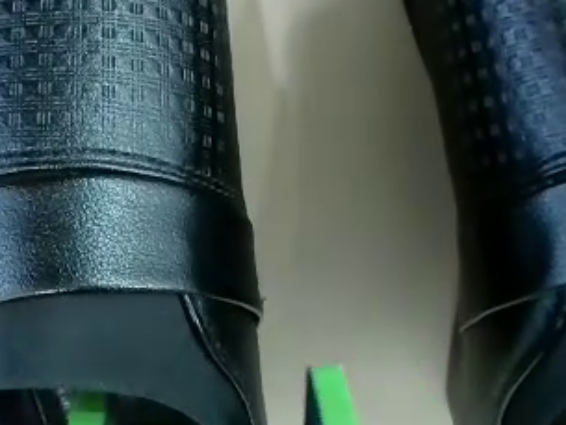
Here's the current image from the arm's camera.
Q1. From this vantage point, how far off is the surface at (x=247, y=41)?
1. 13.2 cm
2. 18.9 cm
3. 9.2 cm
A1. 2. 18.9 cm

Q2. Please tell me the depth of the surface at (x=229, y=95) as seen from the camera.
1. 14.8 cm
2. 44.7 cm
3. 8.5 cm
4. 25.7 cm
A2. 1. 14.8 cm

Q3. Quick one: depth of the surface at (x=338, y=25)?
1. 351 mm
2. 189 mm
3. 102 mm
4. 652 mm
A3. 2. 189 mm

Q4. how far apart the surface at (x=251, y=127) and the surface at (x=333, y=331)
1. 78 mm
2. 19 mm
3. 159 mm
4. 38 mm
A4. 1. 78 mm

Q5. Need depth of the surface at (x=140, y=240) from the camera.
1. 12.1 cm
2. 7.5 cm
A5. 1. 12.1 cm

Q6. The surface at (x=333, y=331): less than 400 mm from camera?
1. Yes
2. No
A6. 1. Yes

